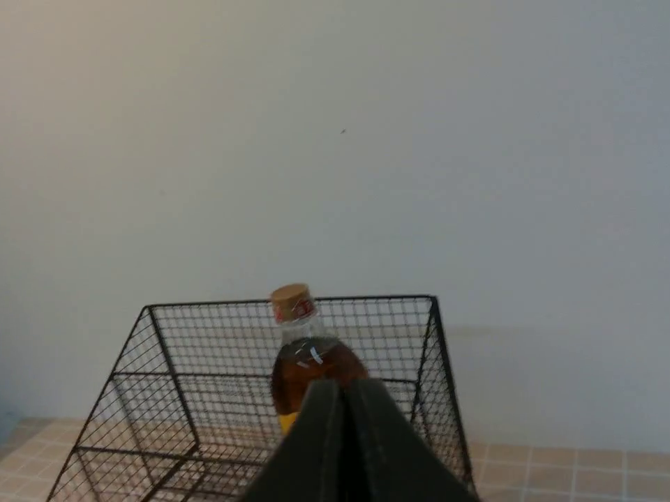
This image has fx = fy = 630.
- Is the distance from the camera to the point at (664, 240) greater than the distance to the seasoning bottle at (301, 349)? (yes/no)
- Yes
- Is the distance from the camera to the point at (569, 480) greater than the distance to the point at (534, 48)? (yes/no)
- Yes
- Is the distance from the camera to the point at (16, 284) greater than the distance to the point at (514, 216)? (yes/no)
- Yes
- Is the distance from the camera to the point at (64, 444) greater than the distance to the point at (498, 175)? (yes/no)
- Yes
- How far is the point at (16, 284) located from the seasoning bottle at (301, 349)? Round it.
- 63 centimetres
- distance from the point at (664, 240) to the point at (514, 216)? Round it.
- 14 centimetres
